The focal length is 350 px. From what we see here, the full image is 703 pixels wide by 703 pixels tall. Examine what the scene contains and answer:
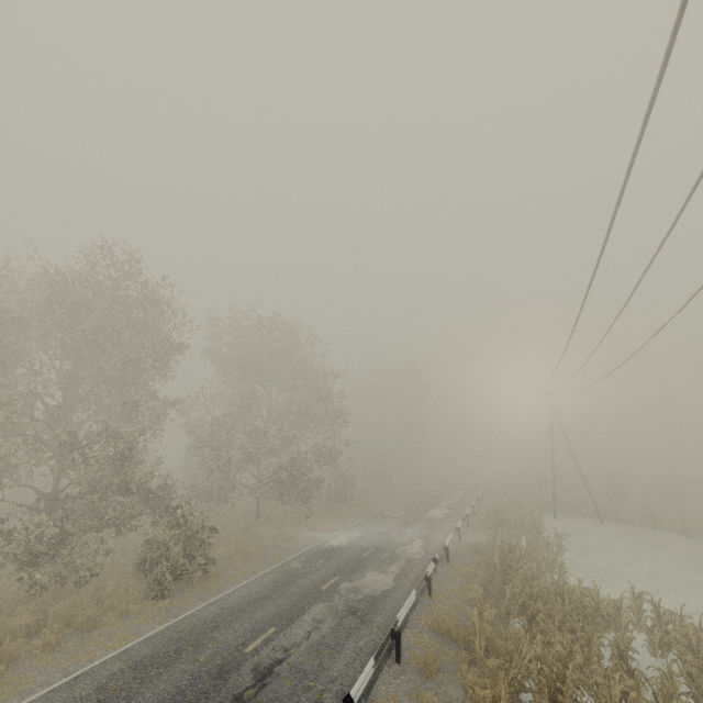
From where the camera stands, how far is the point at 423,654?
443 inches

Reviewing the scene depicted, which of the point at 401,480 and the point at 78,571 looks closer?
the point at 78,571

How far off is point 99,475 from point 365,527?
58.9ft

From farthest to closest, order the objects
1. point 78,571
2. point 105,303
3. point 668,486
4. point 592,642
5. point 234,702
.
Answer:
point 668,486, point 105,303, point 78,571, point 592,642, point 234,702

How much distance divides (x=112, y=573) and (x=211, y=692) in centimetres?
1098

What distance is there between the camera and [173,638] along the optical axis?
11297mm

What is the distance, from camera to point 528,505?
110 ft

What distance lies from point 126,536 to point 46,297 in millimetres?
15195

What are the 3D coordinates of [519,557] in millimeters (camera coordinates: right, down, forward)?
(8950, 11005, 18781)

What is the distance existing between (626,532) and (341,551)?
1020 inches

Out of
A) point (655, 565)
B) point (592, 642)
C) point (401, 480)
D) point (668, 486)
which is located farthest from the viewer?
point (401, 480)

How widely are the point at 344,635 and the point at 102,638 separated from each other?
25.9 feet

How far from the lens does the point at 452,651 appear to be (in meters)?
11.2

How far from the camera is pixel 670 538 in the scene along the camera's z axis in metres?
27.9

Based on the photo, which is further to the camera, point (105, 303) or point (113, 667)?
point (105, 303)

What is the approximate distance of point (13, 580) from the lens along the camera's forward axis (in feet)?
51.0

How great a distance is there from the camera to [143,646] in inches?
429

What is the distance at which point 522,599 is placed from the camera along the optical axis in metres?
13.9

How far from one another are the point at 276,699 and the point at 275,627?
3.37 meters

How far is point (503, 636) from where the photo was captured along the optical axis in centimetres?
1252

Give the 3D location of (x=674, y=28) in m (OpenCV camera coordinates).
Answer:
(3.95, -3.95, 4.29)

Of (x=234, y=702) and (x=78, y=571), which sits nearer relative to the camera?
(x=234, y=702)

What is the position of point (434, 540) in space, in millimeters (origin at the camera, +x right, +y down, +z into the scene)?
(5511, 12592, 23359)
